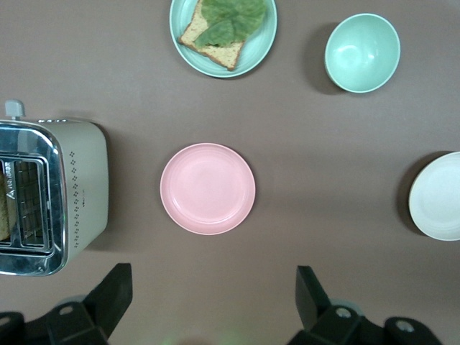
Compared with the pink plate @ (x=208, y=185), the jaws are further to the right in the image.
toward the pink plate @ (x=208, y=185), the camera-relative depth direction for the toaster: farther
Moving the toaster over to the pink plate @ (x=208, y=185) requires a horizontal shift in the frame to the right.
